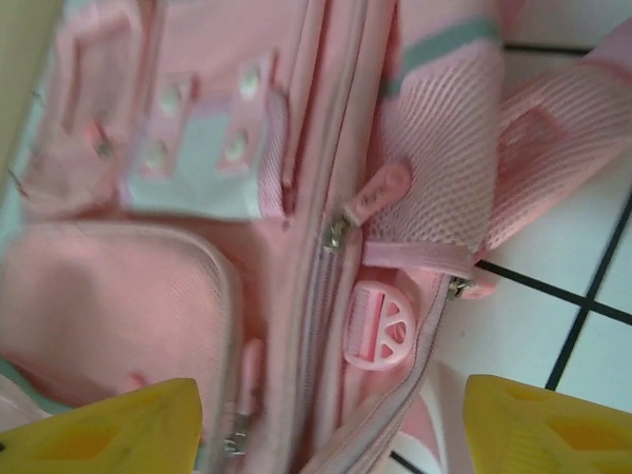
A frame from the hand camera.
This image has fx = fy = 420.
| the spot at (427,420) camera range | 0.187 m. |
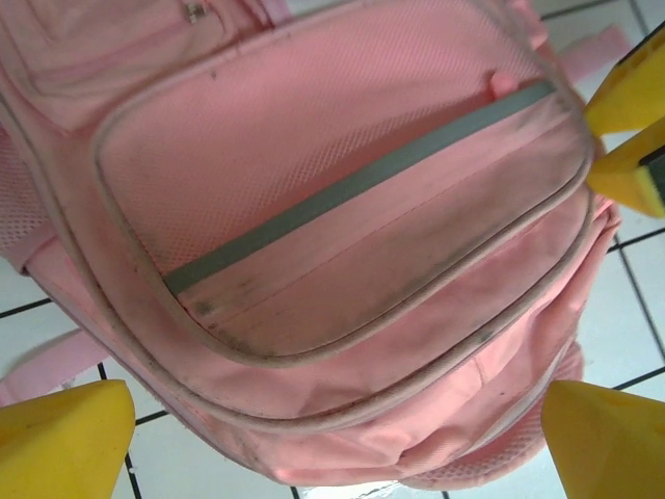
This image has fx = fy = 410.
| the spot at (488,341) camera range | 0.175 m. |
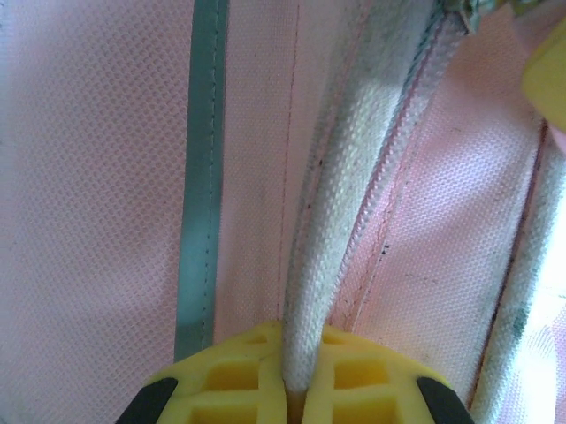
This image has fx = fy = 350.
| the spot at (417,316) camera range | 0.087 m. |
